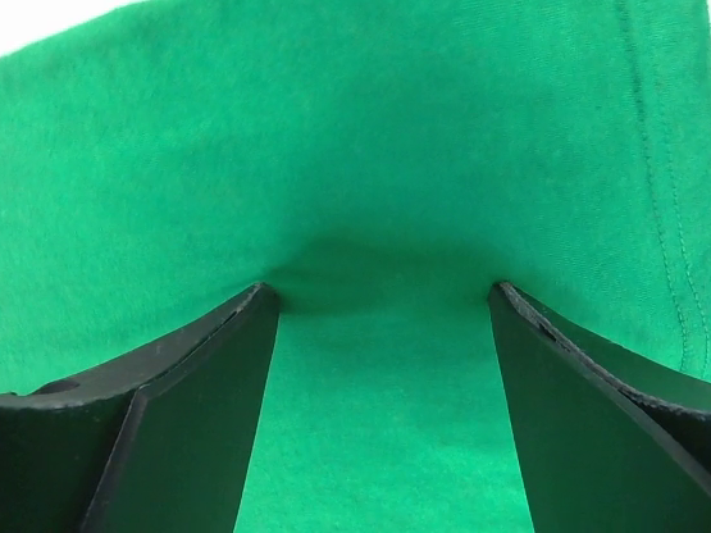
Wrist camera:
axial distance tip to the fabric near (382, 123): 2.4cm
